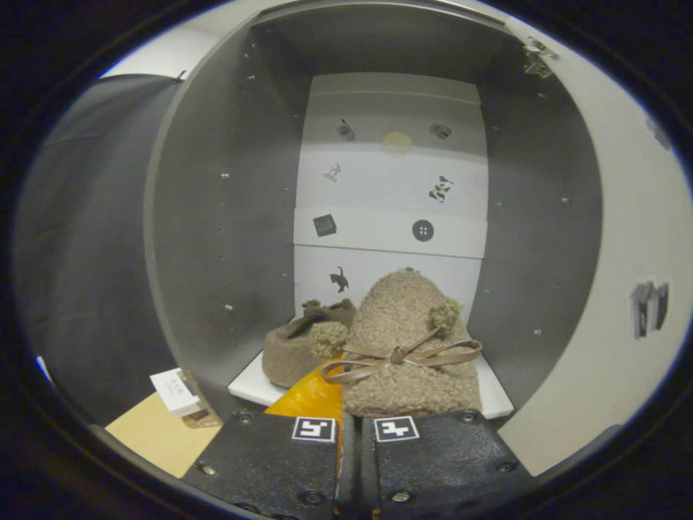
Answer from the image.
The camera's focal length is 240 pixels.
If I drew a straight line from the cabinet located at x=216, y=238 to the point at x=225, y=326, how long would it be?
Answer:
11.5 centimeters
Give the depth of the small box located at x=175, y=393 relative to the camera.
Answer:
35.0 centimeters
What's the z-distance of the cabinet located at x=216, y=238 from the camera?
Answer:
22.2 centimeters
